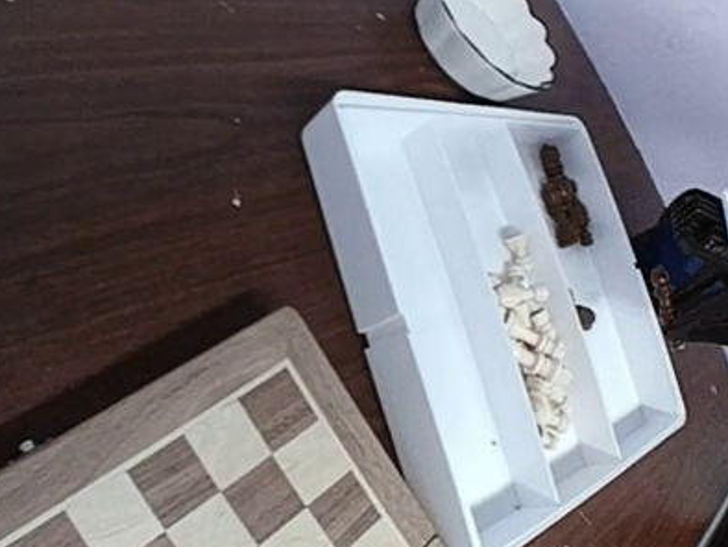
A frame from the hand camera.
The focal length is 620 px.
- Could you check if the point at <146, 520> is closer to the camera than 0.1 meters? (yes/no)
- No
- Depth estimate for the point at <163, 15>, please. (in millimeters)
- 346 millimeters
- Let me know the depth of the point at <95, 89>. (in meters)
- 0.305 meters
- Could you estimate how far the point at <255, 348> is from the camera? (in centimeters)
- 28.6 centimeters
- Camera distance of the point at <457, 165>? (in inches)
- 17.6 inches
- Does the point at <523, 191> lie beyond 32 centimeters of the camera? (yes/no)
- Yes
